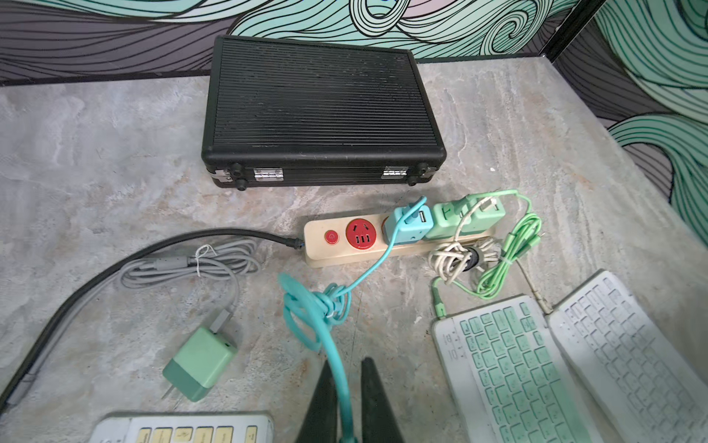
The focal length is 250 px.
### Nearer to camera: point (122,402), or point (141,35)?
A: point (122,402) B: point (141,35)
A

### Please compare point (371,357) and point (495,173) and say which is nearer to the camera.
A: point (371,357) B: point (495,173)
A

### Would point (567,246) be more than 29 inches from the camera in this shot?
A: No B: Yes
A

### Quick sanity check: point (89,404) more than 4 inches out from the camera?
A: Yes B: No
A

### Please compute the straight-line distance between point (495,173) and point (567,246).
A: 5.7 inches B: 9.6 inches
A

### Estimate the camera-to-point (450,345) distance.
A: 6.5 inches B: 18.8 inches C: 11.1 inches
C

